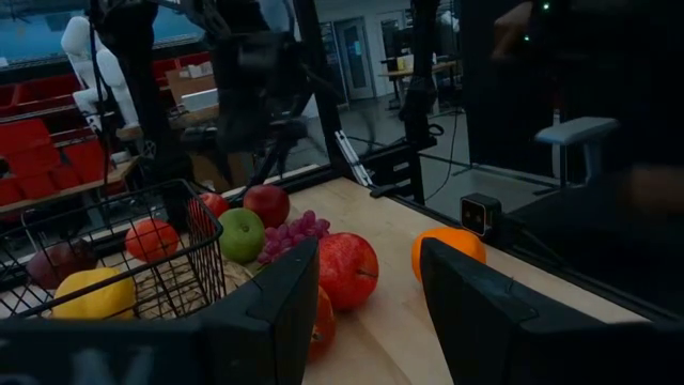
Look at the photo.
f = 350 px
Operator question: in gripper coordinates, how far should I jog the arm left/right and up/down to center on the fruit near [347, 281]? 0.8 centimetres to the left / 14.8 centimetres down
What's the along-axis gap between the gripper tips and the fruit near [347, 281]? 20.6 centimetres
